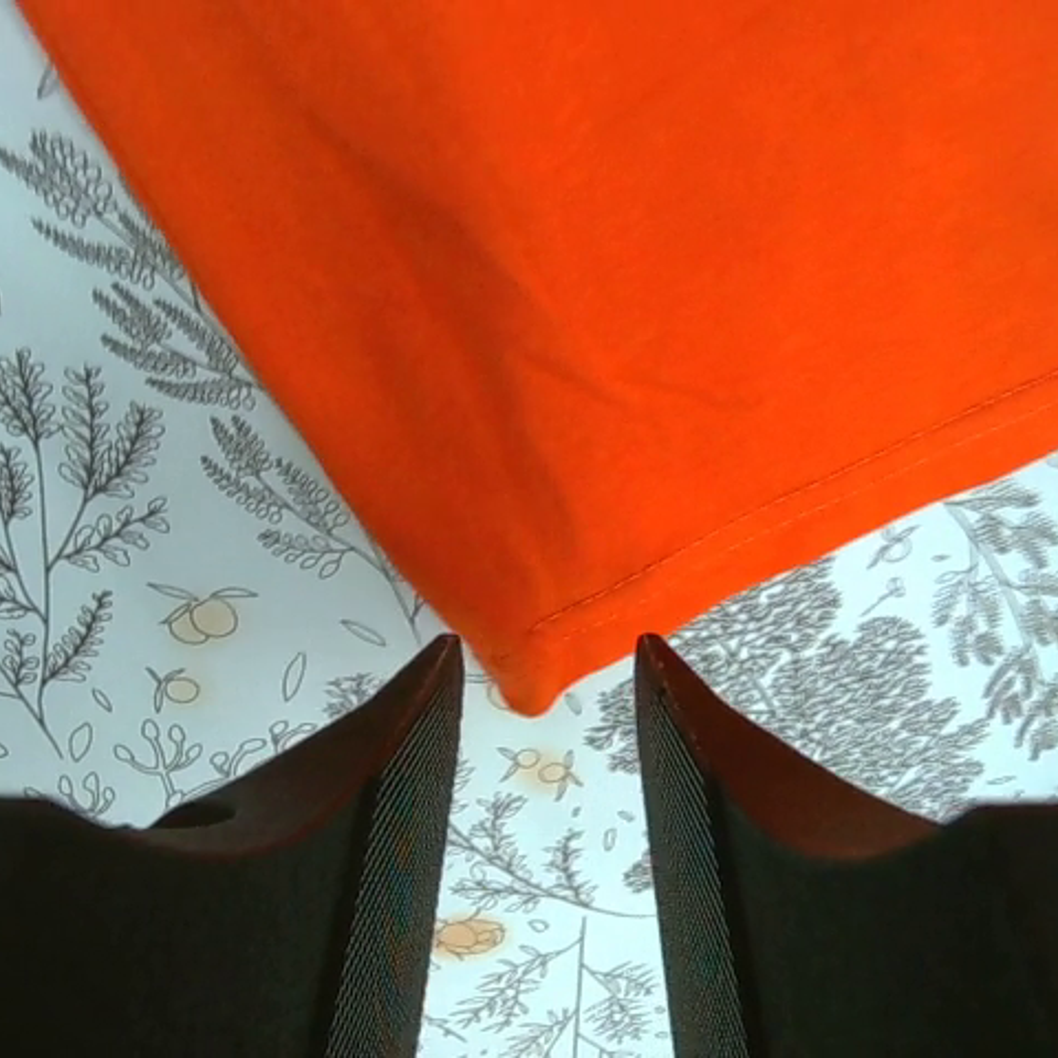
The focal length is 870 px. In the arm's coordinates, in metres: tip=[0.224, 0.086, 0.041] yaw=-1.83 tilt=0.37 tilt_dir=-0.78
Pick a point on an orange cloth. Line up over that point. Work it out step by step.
Orange cloth: pixel (633, 298)
Where the gripper would land: (518, 553)
Gap right in the image ≈ 0.022 m
Gap up in the image ≈ 0.051 m
Image right, in the arm's axes = (cos(yaw), sin(yaw)) = (cos(-1.83), sin(-1.83)) = (-0.256, -0.967)
Image up, in the arm's axes = (-sin(yaw), cos(yaw)) = (0.967, -0.256)
Move = gap right · image right + gap up · image up = 0.022 · (-0.256, -0.967) + 0.051 · (0.967, -0.256) = (0.044, -0.034) m
Target = tip + move = (0.224, 0.086) + (0.044, -0.034) = (0.268, 0.052) m
Length of the move = √(0.044² + (-0.034)²) = 0.056 m
Lined up before moving (within 0.02 m)? 0.056 ≥ 0.02, so no
